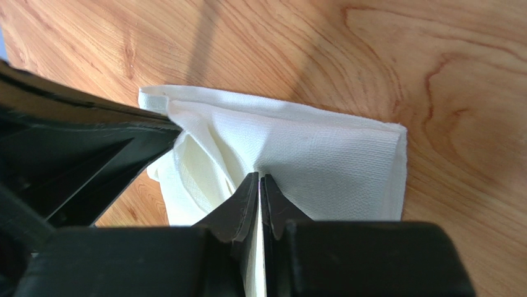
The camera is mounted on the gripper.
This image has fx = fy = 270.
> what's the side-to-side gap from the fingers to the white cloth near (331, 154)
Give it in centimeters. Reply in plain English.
The lateral move that lines the hand up with the white cloth is 3.1 centimeters to the right.
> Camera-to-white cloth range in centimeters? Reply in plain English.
In camera coordinates, the white cloth has a depth of 11.4 centimeters.
